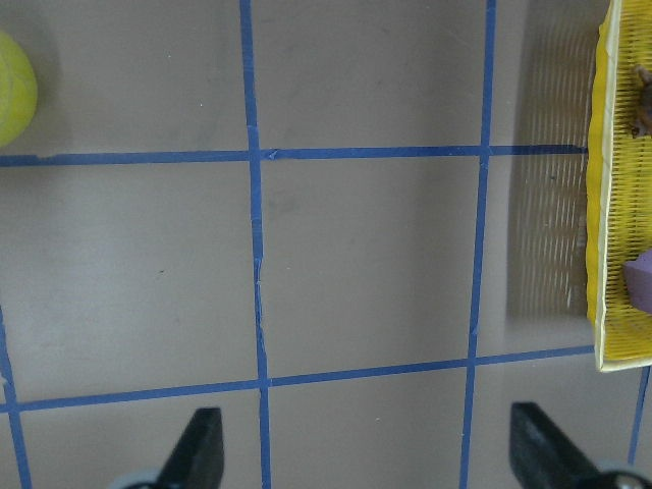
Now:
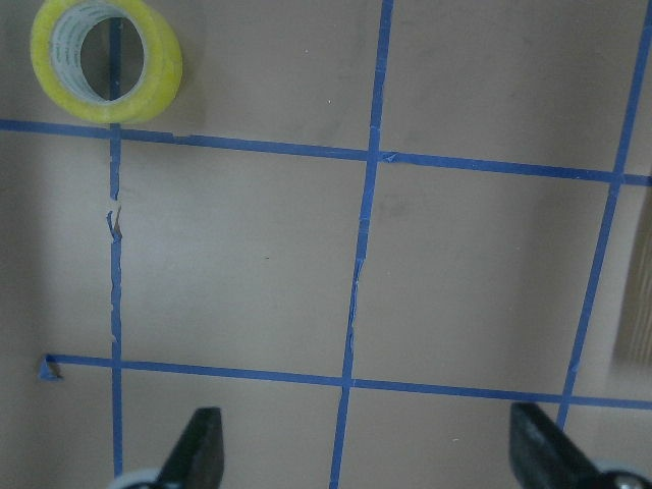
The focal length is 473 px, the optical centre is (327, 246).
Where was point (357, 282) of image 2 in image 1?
[258, 282]
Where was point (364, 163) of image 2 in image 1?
[246, 163]
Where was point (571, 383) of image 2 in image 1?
[473, 346]
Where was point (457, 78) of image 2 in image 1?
[325, 71]
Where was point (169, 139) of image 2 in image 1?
[34, 161]
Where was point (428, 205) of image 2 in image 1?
[316, 197]
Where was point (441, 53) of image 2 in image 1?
[306, 47]
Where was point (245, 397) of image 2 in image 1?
[160, 418]
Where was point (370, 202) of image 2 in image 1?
[258, 201]
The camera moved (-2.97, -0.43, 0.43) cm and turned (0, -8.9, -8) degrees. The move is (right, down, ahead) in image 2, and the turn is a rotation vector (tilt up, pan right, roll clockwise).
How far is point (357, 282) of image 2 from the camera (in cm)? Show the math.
Same point in image 1: (258, 282)
Lens distortion: small
Corrected for the turn = (258, 282) rotated by (0, 8.9, 8) degrees = (327, 277)
Disparity in x = 327 − 357 = -30 px
Pixels from centre = 327 − 327 = 0 px
Depth = (focal length × move right − pixels from centre × move ahead) / disparity = (473 × (-2.97) − 0 × 0.43) / (-30) = (-1404.81 − 0) / (-30) = -1404.81 / (-30) = 46.8 cm
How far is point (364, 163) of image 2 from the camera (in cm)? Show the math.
Same point in image 1: (246, 163)
Lens distortion: small
Corrected for the turn = (246, 163) rotated by (0, 8.9, 8) degrees = (332, 159)
Disparity in x = 332 − 364 = -32 px
Pixels from centre = 332 − 327 = 5 px
Depth = (focal length × move right − pixels from centre × move ahead) / disparity = (473 × (-2.97) − 5 × 0.43) / (-32) = (-1404.81 − 2.15) / (-32) = -1406.96 / (-32) = 44.0 cm
